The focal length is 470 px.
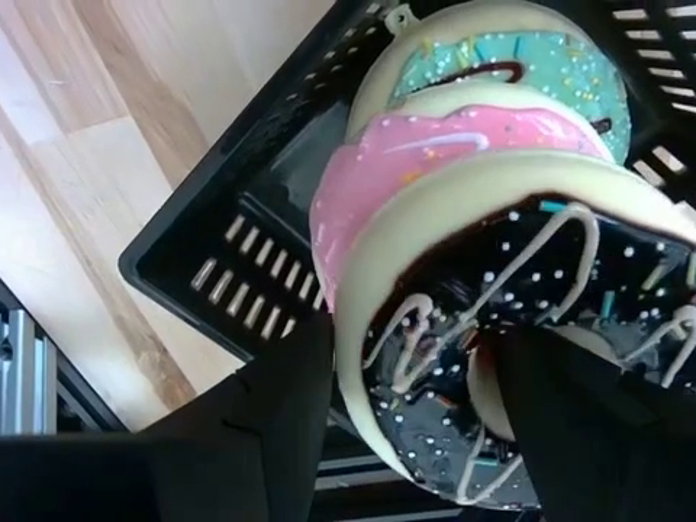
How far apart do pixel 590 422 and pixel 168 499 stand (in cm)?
5.6

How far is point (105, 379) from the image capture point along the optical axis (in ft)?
0.807

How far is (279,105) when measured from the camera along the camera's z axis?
10.9 cm

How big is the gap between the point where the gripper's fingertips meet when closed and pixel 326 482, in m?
0.176

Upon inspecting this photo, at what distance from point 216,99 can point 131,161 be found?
4.3 centimetres

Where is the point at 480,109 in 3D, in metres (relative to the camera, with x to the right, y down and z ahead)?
(0.028, -0.032, 0.098)

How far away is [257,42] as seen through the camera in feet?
0.493

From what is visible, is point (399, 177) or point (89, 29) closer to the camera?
point (399, 177)

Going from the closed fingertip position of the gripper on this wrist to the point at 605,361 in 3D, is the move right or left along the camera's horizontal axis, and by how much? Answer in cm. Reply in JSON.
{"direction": "right", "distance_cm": 2.4}

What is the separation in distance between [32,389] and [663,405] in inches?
9.93

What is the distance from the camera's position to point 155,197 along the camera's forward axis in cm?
18.5

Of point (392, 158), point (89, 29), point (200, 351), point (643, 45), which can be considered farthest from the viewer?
point (200, 351)

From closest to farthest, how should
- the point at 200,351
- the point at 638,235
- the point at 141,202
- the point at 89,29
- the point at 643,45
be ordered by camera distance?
1. the point at 638,235
2. the point at 643,45
3. the point at 89,29
4. the point at 141,202
5. the point at 200,351

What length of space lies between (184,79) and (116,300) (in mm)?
108

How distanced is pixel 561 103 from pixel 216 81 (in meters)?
0.110

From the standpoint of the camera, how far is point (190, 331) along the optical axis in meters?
0.221

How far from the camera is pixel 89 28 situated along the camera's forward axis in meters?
0.154

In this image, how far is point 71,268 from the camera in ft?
0.685

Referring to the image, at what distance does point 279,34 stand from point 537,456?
0.447 feet

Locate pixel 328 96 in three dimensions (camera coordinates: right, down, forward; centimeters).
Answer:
(-0.6, -5.0, 14.3)

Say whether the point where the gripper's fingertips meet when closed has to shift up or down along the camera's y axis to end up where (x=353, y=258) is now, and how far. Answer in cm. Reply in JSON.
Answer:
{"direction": "up", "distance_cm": 1.8}

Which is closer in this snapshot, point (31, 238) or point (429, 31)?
point (429, 31)

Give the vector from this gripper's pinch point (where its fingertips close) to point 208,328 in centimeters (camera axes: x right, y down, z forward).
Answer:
(-6.1, 0.3, 4.0)

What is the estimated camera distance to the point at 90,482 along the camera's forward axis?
0.121 feet

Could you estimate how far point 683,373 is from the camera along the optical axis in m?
0.089

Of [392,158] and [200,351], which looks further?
[200,351]

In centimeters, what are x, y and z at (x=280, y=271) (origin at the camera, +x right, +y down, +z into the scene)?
(-2.4, 0.4, 17.3)
